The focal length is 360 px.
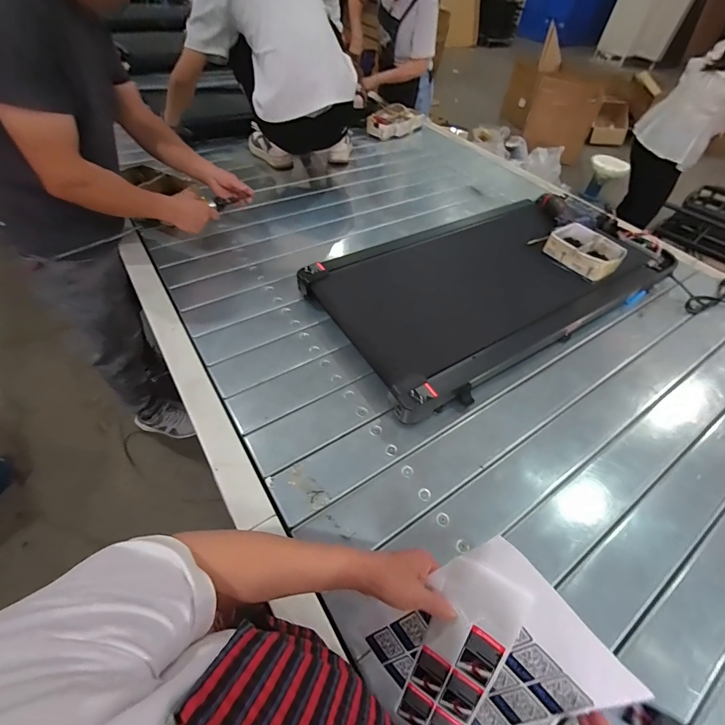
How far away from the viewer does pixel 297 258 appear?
3.757 feet

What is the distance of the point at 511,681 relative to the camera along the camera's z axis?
372 mm

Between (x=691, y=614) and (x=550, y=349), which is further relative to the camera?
(x=550, y=349)

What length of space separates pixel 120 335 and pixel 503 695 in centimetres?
126.6

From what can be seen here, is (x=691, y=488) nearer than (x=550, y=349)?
Yes

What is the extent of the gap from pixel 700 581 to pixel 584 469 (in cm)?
22.6

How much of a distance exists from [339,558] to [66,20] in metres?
1.118

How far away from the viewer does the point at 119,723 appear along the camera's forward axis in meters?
0.156

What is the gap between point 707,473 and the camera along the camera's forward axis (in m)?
0.738

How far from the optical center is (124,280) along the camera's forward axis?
3.594ft

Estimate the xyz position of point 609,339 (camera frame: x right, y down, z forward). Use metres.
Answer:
(0.670, -0.064, 0.972)

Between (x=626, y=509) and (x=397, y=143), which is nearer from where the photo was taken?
(x=626, y=509)

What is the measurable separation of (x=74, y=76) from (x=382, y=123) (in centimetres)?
139.2

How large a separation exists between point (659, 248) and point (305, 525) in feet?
4.381

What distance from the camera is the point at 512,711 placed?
1.245ft

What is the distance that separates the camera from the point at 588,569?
0.590 meters

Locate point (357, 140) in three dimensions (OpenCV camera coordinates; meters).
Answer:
(-0.025, -1.142, 1.838)

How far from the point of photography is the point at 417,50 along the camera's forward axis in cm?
187.4

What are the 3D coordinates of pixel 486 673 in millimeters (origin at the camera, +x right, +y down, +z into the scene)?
(131, 328, 376)

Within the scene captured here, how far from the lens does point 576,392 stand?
0.843 m

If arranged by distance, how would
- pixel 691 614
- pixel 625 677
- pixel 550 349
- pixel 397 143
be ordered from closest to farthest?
pixel 625 677, pixel 691 614, pixel 550 349, pixel 397 143

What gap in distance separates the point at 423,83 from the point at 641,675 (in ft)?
8.715

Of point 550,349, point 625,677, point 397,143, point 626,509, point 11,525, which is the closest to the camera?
point 625,677
